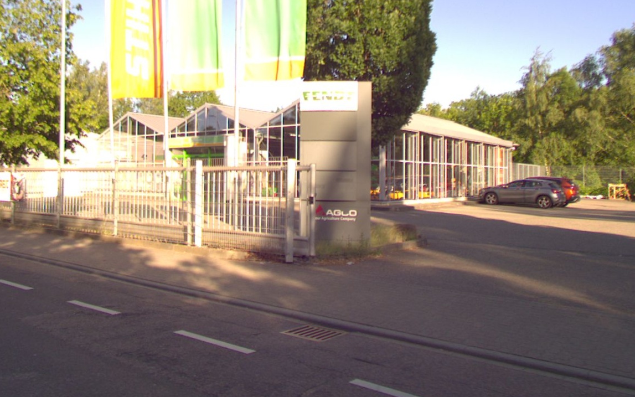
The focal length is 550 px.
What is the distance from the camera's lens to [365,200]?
11760 mm

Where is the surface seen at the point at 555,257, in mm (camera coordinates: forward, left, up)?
(10611, -4240, -1014)

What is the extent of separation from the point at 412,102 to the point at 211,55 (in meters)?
4.68

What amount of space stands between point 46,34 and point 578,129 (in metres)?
48.0

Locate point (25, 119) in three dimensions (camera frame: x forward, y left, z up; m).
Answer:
(15.30, 8.57, 2.22)

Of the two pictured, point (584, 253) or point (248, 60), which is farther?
point (584, 253)

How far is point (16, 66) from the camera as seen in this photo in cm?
1468

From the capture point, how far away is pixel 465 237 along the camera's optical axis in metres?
14.1

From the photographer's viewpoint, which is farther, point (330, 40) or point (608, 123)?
point (608, 123)

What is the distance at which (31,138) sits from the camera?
15.1m

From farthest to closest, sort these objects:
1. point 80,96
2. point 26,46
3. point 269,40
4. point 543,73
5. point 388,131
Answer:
point 543,73, point 80,96, point 26,46, point 388,131, point 269,40

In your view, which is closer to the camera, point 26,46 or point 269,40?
point 269,40

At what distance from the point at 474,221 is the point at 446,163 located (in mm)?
12524

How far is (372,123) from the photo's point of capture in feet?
38.5

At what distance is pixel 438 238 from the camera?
13.6 meters

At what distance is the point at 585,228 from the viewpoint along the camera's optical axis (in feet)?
55.2

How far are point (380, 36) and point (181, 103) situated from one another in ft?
223

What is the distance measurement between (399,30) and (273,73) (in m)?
2.88

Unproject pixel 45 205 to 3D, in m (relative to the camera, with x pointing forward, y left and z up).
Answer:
(13.98, 7.19, -0.20)

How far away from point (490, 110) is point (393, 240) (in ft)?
158

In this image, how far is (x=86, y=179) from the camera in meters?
12.7

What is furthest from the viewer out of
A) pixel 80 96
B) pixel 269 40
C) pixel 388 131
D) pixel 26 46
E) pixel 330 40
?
pixel 80 96

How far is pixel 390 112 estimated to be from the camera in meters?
12.2
